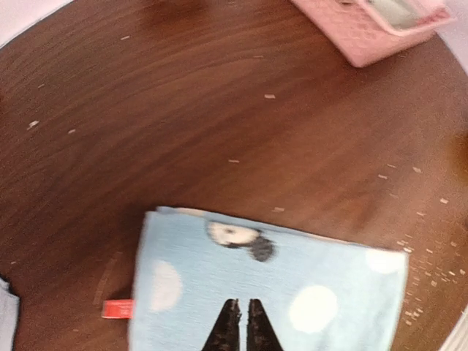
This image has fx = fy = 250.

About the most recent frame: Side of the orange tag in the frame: left.
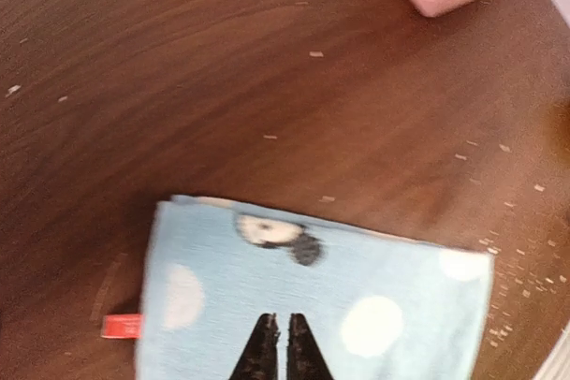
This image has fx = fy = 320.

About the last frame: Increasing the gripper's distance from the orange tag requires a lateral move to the right.
